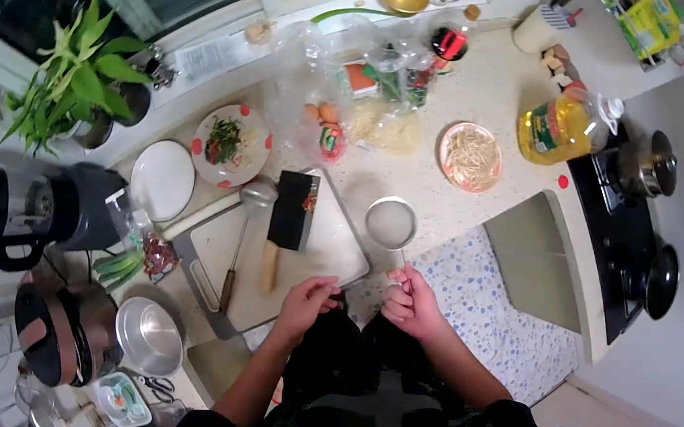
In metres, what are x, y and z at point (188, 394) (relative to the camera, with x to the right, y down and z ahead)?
(-0.440, 0.514, 0.678)

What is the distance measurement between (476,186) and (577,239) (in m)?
0.436

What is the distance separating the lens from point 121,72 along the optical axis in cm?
32.3

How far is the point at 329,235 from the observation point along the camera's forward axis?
0.713 meters

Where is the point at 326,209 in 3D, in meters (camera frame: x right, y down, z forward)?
(-0.036, -0.009, 0.724)

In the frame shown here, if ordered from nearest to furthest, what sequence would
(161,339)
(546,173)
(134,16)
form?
(134,16), (161,339), (546,173)

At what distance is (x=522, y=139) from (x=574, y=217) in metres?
0.321

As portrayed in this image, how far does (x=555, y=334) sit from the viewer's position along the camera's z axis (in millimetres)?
1593

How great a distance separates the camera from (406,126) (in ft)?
2.274

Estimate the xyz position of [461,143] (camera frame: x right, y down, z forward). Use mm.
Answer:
(298, -173, 708)

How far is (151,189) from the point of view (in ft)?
2.316

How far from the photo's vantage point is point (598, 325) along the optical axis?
760 mm

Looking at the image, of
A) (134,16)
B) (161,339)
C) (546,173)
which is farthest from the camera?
(546,173)

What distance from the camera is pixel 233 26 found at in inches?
22.43

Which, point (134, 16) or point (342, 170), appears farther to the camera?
point (342, 170)

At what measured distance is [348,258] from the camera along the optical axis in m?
0.704

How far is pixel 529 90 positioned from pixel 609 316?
34.70 inches

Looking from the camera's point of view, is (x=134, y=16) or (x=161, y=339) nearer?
(x=134, y=16)

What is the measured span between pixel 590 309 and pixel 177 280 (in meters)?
1.291

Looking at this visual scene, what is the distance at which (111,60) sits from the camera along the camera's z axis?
305mm

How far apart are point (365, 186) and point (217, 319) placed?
501mm

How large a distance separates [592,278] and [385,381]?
0.863m
